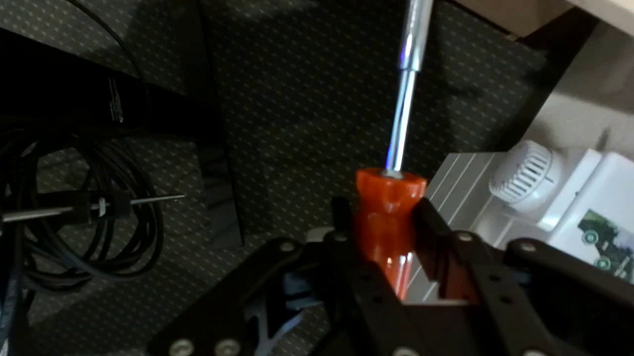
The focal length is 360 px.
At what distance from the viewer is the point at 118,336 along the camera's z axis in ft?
3.366

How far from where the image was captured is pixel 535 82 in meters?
0.891

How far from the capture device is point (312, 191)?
0.952 m

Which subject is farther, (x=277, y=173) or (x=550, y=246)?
(x=277, y=173)

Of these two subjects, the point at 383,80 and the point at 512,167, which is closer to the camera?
the point at 512,167

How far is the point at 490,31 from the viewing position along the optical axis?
0.888 m

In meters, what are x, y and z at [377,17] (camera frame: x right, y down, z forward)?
(0.147, -0.409, 0.912)

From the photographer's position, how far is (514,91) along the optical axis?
2.936ft

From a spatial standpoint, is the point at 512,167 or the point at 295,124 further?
the point at 295,124

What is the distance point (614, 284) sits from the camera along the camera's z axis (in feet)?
0.332

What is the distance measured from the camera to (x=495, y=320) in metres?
0.079

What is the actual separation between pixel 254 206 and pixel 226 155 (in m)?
0.153

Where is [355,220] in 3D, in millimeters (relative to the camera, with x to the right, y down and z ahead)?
(17, 19, 166)

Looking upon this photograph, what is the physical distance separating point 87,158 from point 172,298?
0.773m

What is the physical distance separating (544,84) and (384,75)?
38.7 cm

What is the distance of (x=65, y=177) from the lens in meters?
0.981

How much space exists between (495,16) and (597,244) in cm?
71.8
